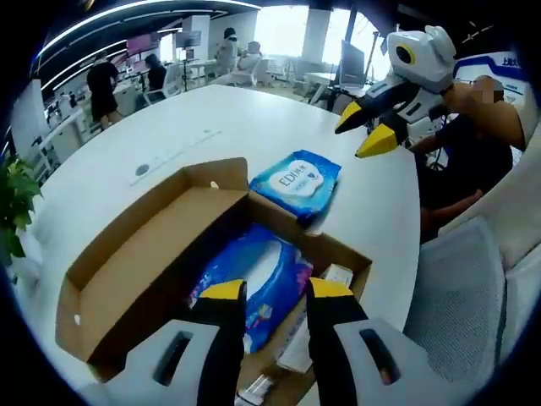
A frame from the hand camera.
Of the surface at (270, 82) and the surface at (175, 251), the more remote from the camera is the surface at (270, 82).
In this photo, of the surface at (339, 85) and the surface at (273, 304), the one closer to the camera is the surface at (273, 304).
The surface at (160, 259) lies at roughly 0.138 m from the camera.
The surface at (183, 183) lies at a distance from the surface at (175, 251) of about 0.169 m.
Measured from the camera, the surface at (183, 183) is 0.275 m away.
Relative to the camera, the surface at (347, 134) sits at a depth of 0.540 m.
